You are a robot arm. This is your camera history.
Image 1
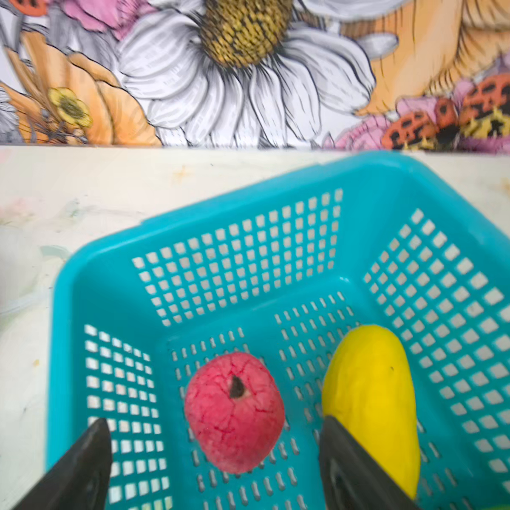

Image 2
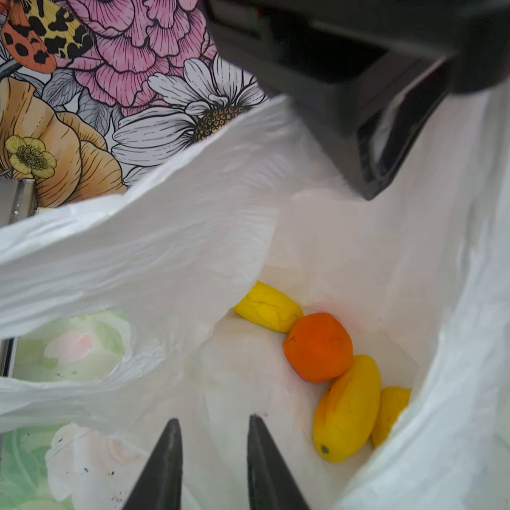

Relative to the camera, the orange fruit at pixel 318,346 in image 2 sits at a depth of 33 centimeters.
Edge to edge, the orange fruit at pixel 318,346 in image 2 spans 8 centimeters.
